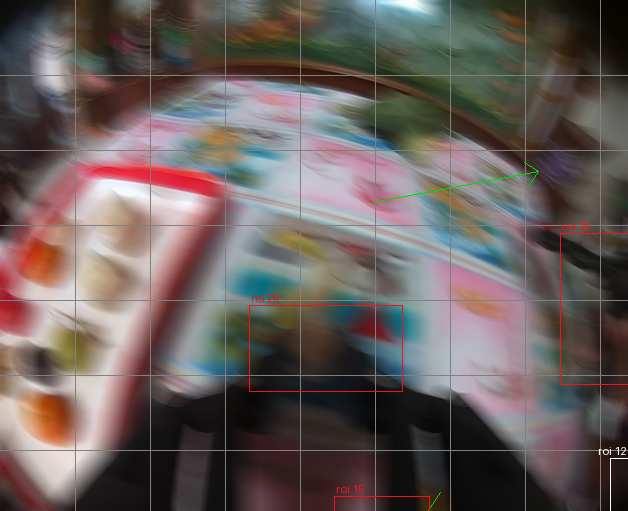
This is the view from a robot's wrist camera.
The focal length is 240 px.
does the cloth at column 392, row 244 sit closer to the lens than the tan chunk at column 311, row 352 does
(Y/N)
N
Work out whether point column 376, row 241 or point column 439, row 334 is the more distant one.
point column 376, row 241
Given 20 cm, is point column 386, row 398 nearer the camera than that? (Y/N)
Y
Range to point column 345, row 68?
78.5 cm
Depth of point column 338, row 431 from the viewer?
10.3 cm
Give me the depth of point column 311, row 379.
11.4 cm
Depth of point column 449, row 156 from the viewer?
30.9 cm
